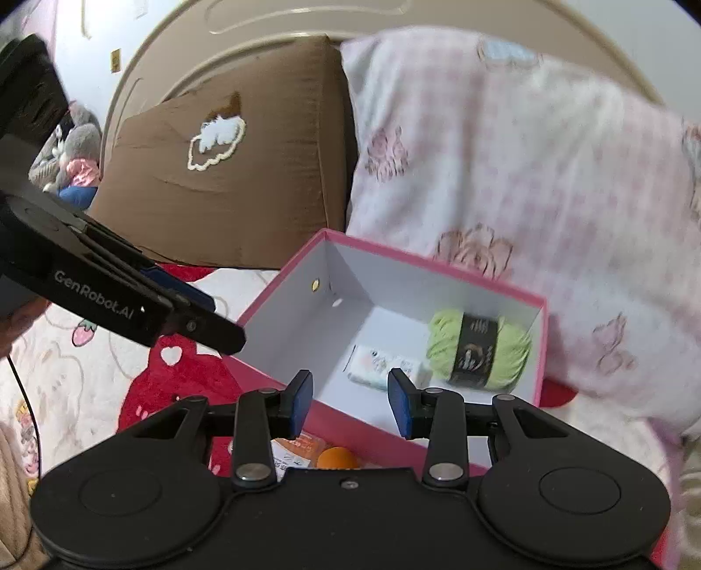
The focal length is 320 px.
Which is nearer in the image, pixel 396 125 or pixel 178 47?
pixel 396 125

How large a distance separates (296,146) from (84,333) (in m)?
0.47

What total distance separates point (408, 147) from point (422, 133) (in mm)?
24

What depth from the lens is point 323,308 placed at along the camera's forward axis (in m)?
0.45

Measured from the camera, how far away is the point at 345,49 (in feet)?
1.16

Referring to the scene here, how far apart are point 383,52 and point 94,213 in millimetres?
655

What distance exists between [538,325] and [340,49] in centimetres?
44.0

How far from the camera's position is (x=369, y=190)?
417 millimetres

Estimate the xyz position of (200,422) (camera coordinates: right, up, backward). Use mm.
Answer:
(-38, -30, -74)

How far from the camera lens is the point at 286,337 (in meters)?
0.40

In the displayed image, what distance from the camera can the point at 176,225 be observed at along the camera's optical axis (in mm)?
494

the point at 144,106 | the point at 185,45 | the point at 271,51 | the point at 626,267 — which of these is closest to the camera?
the point at 626,267

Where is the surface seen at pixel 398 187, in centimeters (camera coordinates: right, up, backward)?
(6.0, 14.2, -38.0)

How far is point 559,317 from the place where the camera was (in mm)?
324

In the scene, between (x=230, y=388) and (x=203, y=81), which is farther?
(x=203, y=81)

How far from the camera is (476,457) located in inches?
10.67

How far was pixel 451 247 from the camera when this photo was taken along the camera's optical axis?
0.38 meters

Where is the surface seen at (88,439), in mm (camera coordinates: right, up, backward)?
(-342, -179, -298)

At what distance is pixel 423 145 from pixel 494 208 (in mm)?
109

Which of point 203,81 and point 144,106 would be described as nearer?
point 203,81

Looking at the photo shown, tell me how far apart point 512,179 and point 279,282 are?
0.28 metres

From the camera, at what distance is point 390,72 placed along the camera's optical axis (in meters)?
0.31

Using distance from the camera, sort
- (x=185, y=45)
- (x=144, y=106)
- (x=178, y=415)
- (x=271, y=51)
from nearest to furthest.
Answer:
(x=178, y=415)
(x=271, y=51)
(x=185, y=45)
(x=144, y=106)
